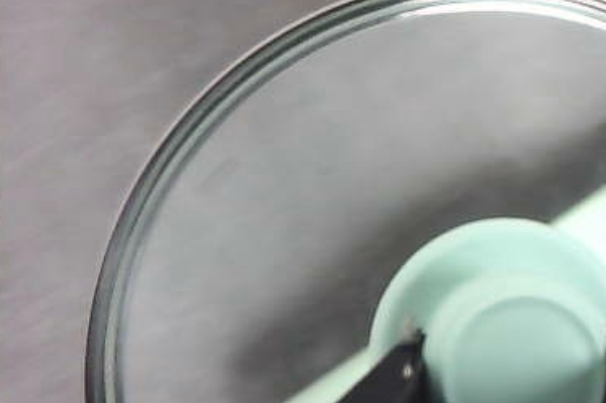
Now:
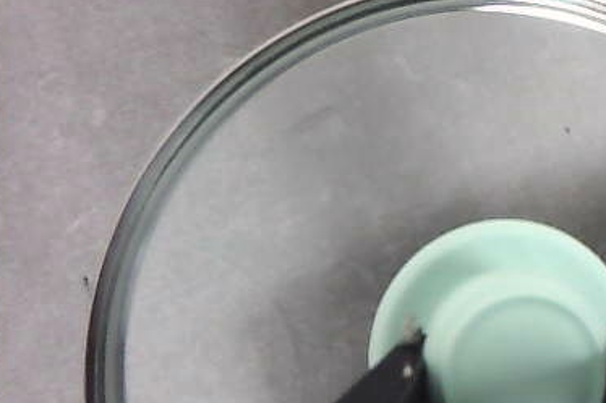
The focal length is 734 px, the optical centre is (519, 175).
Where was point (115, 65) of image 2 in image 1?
out of view
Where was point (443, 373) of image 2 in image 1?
moved
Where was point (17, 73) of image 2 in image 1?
out of view
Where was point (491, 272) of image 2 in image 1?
moved
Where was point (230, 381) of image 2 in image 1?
out of view
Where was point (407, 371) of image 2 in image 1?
on the gripper
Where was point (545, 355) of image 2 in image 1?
moved
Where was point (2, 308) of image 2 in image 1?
out of view
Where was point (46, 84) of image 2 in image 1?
out of view
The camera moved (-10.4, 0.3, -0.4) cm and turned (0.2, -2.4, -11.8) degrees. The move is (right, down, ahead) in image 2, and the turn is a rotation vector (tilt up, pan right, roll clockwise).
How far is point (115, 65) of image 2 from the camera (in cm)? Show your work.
Match in image 1: out of view, so can't triangulate
Depth by eye ≈ 35.9 cm
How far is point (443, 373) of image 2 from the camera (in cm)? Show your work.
Match in image 1: it moved, so can't triangulate
Depth by eye ≈ 11.1 cm
